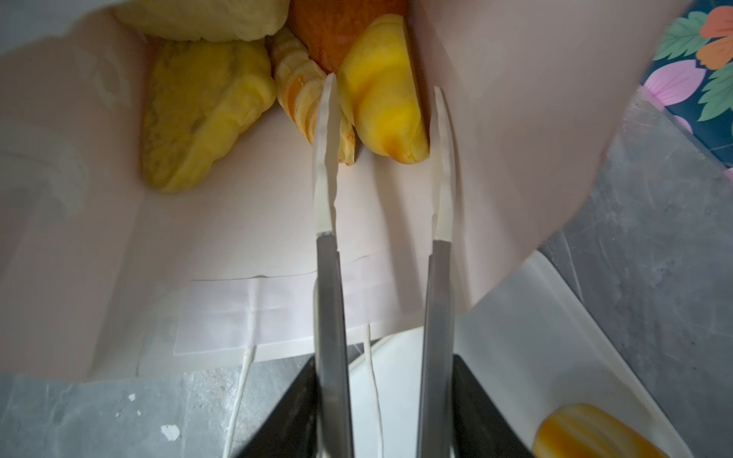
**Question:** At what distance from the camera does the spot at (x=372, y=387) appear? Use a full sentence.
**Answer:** The image puts the spot at (x=372, y=387) at a depth of 0.189m.

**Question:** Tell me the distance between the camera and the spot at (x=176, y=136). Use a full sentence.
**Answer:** The estimated depth of the spot at (x=176, y=136) from the camera is 0.158m.

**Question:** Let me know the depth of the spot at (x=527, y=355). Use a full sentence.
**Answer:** The camera sees the spot at (x=527, y=355) at a depth of 0.205m.

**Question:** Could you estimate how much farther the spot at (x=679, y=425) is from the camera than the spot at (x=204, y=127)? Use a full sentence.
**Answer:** The extra depth of the spot at (x=679, y=425) over the spot at (x=204, y=127) is 0.046m.

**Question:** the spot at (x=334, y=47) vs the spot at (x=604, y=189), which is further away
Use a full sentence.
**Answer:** Measured from the camera, the farther of the spot at (x=334, y=47) and the spot at (x=604, y=189) is the spot at (x=604, y=189).

